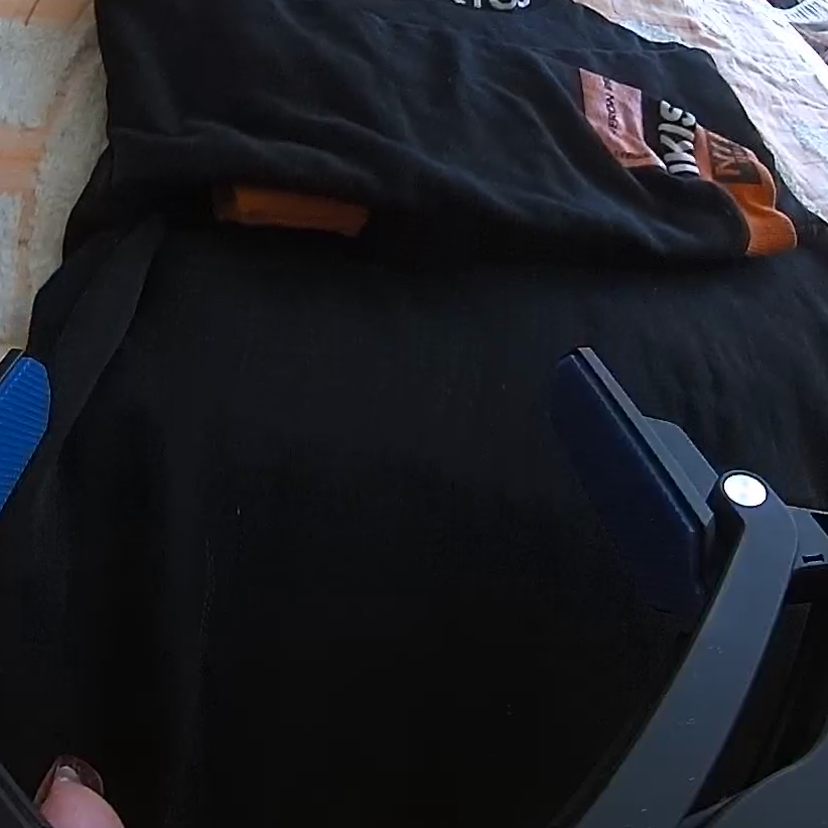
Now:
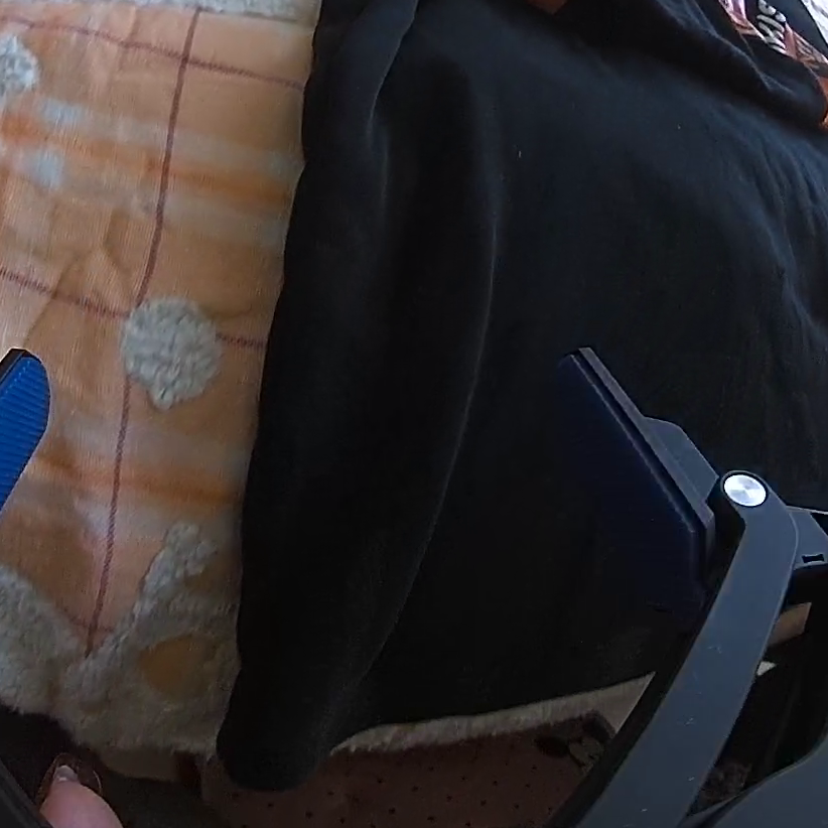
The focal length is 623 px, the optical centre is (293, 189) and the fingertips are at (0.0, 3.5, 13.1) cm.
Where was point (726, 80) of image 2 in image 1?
[597, 259]
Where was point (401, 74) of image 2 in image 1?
[88, 431]
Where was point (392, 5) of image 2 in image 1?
[99, 320]
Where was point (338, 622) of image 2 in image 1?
out of view
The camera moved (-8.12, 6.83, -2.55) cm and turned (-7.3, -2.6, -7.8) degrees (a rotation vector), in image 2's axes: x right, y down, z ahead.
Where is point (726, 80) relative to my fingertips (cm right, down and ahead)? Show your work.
In image 1: (597, 259)
Lens distortion: too large to triangulate
Depth: about 24.0 cm
Right of the camera: about 20.6 cm
Down from the camera: about -5.2 cm
Offset = (right, down, depth) - fingertips = (20.6, -5.2, 24.0) - (0.0, 3.5, 13.1) = (20.6, -8.7, 10.9) cm
Would the fingertips close on that exact spot? no
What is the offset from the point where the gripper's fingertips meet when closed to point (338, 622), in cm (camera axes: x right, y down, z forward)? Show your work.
In image 1: out of view, so can't triangulate
Depth: about 11.0 cm
Right of the camera: about 1.0 cm
Down from the camera: about 9.3 cm
Offset = (right, down, depth) - fingertips = (1.0, 9.3, 11.0) - (0.0, 3.5, 13.1) = (1.0, 5.8, -2.1) cm
Would the fingertips close on that exact spot? no
